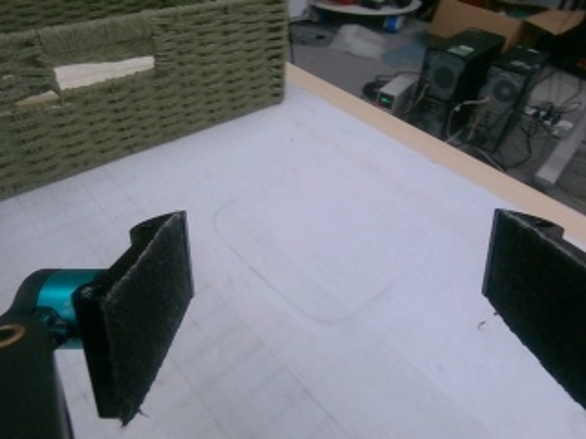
(1) What's the distance between the spot at (561, 136) and the basket located at (90, 101)? (Unit: centimetres) Just the number.
Solution: 200.4
(2) What's the depth to the basket located at (90, 101)? (Unit: centimetres) Just the number.
Solution: 33.1
(3) Work out how far the spot at (198, 35) is from the camera's viewpoint. (Unit: centimetres) Just the number.
Solution: 36.2
(4) Checking: how far is the spot at (297, 178) from my camera right now? (Unit: centimetres) Just the number.
Solution: 37.3
